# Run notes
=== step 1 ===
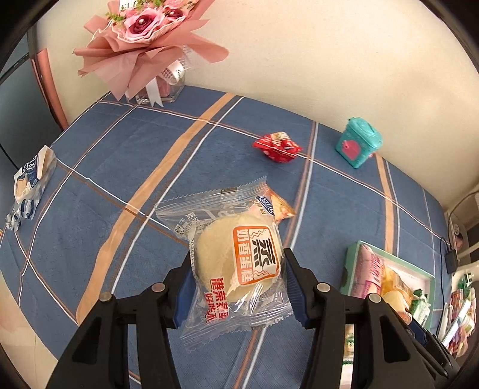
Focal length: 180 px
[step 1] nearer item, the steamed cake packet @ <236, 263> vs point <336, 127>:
The steamed cake packet @ <236, 263>.
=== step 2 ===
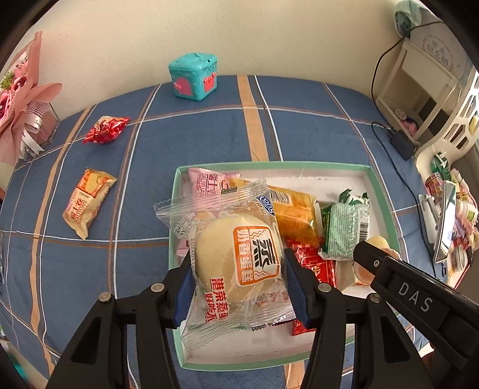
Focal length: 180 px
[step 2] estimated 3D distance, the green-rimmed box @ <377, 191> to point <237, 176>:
21 cm.
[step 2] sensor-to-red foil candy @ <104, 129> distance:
23 cm.
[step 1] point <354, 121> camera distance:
29 cm.
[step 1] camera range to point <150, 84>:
29 cm.
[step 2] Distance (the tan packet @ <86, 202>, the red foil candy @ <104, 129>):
13 cm.
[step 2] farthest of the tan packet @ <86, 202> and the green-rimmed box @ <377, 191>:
The green-rimmed box.
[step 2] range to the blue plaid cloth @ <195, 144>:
26 cm.
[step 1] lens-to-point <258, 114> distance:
38 cm.
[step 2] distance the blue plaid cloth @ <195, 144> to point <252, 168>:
10 cm.
